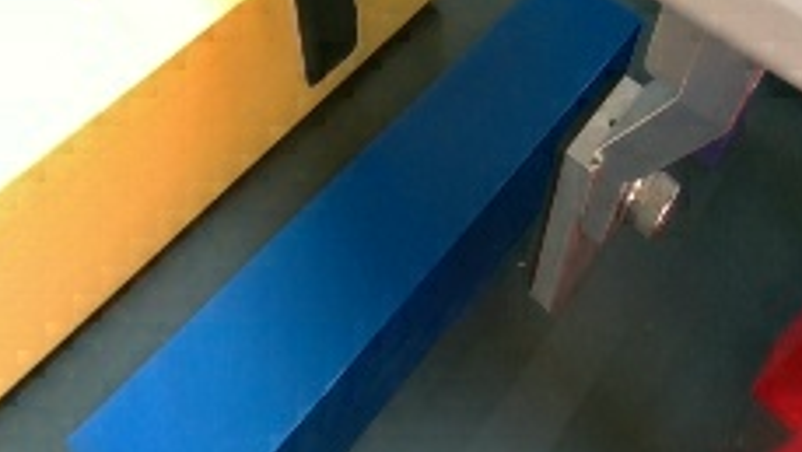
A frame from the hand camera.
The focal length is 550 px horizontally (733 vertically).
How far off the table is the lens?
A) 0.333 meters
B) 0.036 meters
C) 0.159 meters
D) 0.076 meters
C) 0.159 meters
